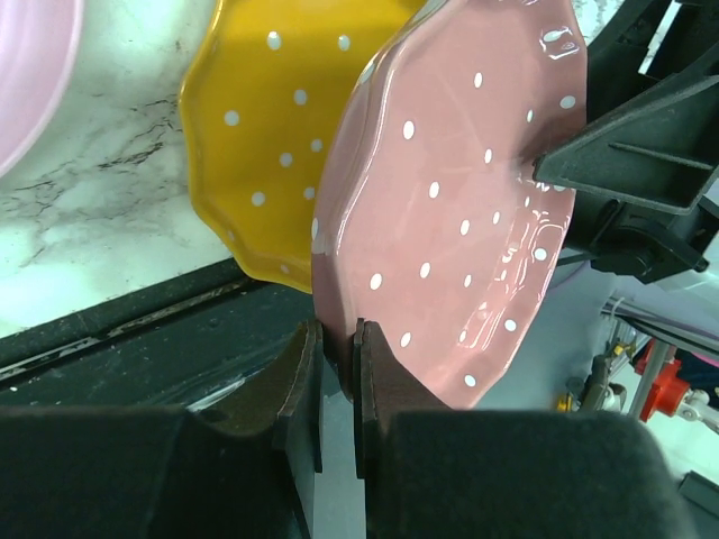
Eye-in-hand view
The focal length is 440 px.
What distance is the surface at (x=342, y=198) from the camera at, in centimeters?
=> 12.2 cm.
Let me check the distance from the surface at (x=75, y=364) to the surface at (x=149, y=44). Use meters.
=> 0.163 m.
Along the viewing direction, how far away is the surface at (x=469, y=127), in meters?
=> 0.179 m.
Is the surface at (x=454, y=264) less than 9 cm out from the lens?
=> No.
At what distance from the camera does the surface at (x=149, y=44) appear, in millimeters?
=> 195 mm.
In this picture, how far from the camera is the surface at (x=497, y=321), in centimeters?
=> 24.6 cm.
